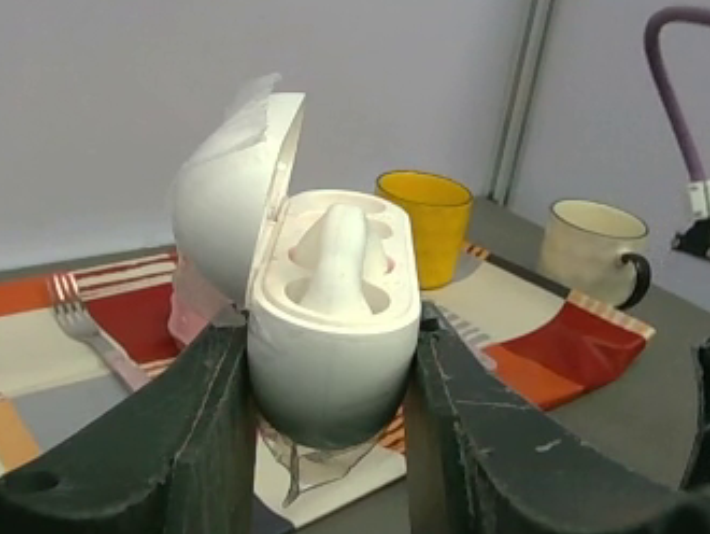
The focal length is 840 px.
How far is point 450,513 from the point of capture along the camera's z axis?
0.252 feet

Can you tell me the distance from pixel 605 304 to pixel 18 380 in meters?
0.482

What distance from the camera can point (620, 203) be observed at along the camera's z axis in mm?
963

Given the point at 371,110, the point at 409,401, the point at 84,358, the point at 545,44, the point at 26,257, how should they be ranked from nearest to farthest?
1. the point at 409,401
2. the point at 84,358
3. the point at 26,257
4. the point at 371,110
5. the point at 545,44

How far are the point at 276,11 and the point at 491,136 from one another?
378 mm

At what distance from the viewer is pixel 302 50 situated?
82.7 centimetres

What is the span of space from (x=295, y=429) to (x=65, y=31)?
2.086 ft

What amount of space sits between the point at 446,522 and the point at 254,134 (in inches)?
2.59

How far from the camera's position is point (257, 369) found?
11.8cm

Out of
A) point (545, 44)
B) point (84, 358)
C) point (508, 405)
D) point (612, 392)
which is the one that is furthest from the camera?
point (545, 44)

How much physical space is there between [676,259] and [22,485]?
36.00 inches

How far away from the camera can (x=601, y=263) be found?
0.740 metres

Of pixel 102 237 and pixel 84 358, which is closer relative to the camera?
pixel 84 358

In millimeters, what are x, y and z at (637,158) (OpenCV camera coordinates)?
(314, -121, 937)

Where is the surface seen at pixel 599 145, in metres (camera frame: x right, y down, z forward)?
(0.282, -0.141, 0.975)

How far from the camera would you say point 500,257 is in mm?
887

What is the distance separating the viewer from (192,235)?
0.117 meters

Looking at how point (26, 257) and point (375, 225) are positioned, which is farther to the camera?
point (26, 257)

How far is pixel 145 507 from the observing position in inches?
2.48

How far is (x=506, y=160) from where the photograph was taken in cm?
107.2

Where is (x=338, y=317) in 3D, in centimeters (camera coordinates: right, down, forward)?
(-0.2, 0.7, 11.1)

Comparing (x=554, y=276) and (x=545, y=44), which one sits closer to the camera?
(x=554, y=276)

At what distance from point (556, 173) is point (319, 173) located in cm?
30.8
